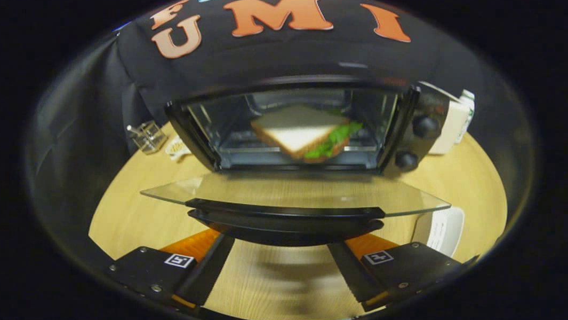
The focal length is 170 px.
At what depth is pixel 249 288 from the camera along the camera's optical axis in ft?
0.60

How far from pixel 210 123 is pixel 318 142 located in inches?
6.85

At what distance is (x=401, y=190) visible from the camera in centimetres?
24.5

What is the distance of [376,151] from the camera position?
0.24m

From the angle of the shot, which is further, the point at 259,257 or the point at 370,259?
the point at 259,257

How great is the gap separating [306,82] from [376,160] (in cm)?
17.6

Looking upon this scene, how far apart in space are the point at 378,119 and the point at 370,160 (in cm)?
7.6

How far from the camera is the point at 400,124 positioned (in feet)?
0.54

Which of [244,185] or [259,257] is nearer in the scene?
[259,257]

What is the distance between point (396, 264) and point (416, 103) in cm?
16.8

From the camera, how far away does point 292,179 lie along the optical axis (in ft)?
0.98

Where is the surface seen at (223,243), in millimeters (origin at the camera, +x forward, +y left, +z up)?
(110, 45, -70)

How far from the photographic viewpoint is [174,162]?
0.41 m

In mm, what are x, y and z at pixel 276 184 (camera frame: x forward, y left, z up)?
(299, 14, -49)

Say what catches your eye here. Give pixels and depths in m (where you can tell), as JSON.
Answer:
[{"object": "round wooden table", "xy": [465, 180]}, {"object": "black toaster oven", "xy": [412, 126], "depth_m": 0.157}, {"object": "clear plastic box", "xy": [146, 136]}, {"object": "white appliance", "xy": [457, 118]}]

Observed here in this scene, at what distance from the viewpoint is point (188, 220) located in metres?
0.28

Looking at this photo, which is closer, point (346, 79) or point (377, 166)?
point (346, 79)

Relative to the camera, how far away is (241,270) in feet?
0.68
